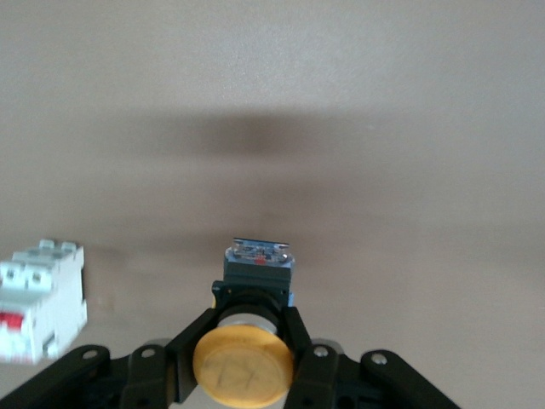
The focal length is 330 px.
Estimate how far pixel column 377, row 78 lies from the yellow button located at column 243, row 364 in the physical scene. [metres]
Roughly 0.204 metres.
Depth reading at pixel column 152, row 140? [metres]
Roughly 0.244 metres.
How far away does the yellow button located at column 243, row 364 sit from the point where this was shot? [metres]
Roughly 0.116 metres.
What's the depth of pixel column 377, row 78 in this frame? [metres]
Roughly 0.232 metres.
